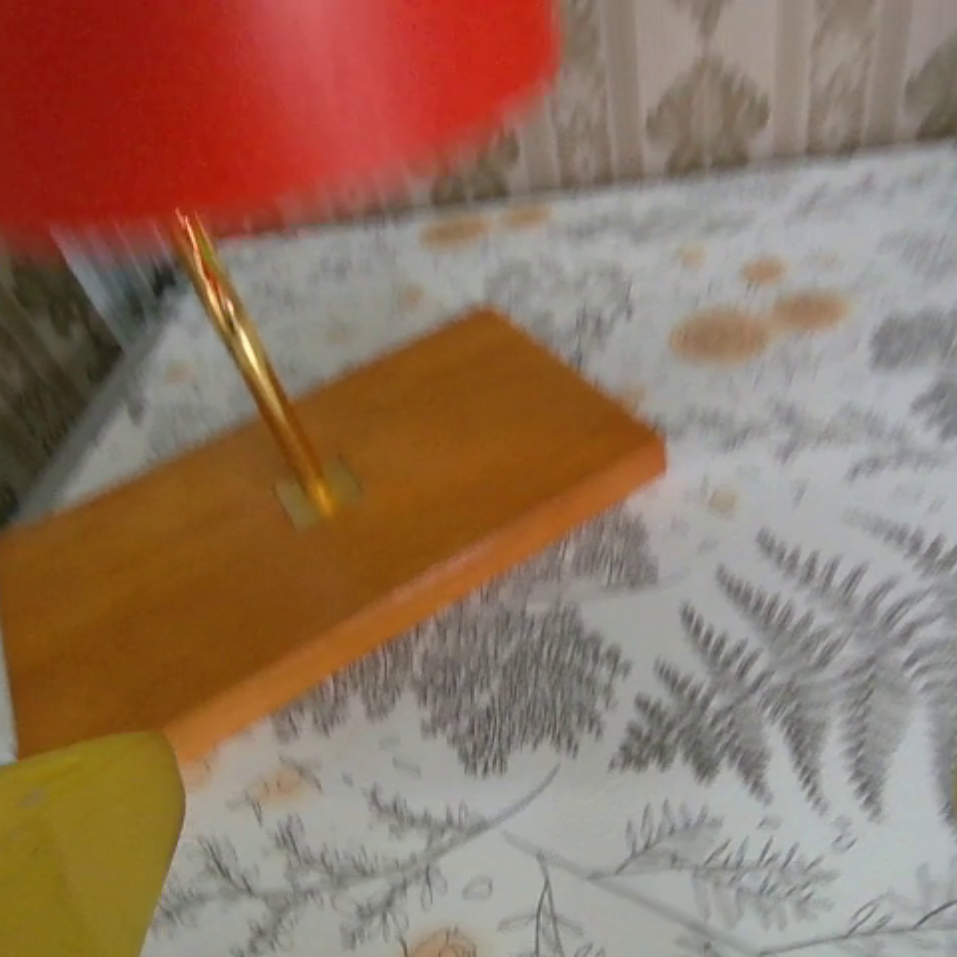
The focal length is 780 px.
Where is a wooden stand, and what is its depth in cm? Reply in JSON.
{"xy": [316, 541], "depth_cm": 25.5}
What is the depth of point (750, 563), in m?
0.243
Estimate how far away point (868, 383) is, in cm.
29.4
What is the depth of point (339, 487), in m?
0.271
